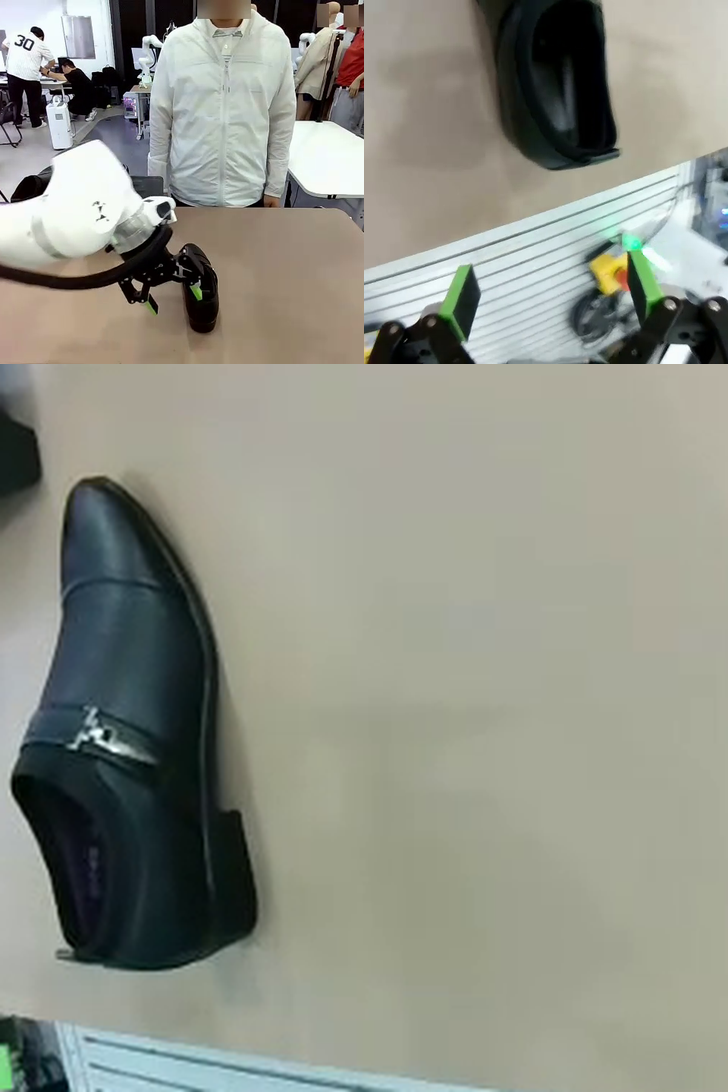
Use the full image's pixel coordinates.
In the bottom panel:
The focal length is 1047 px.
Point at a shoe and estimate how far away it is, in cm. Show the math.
Position in the image: (122, 751)
Edge pixels: (21, 742), (218, 710)
Span in pixels = sqrt((218 - 21)**2 + (742 - 710)**2) = 200 px
Physical span ~ 10.4 cm
Distance from the camera = focal length * physical span / span in pixels = 1047 * 10.4 / 200 = 54.4 cm
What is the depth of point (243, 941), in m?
0.58
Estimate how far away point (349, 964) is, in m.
0.52
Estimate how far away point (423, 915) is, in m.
0.47
